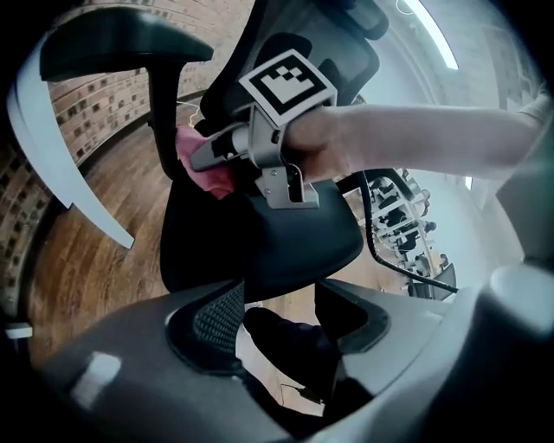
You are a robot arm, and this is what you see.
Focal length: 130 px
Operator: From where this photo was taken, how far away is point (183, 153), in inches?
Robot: 5.8 in
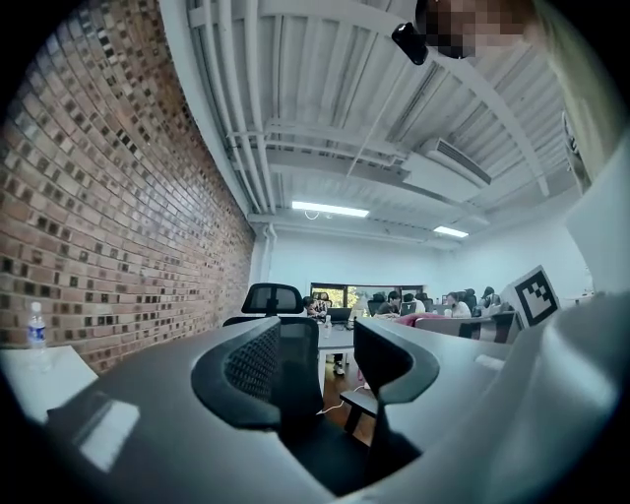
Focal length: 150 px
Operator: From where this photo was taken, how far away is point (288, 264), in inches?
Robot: 122.7 in
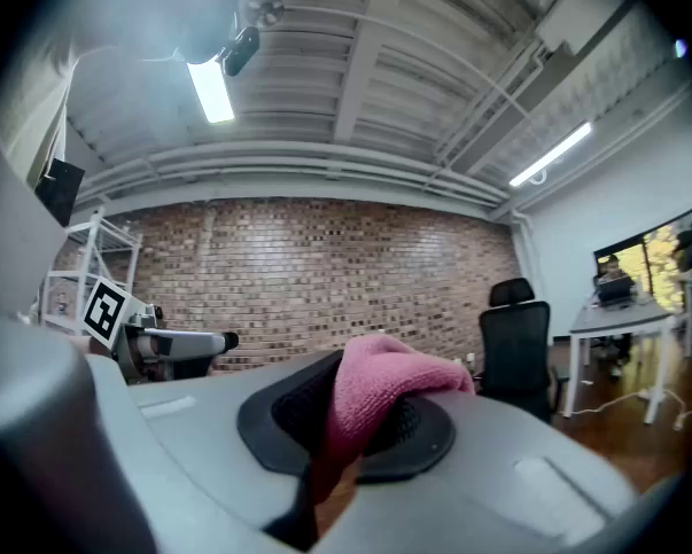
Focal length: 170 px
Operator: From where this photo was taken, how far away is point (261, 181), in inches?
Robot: 61.3 in
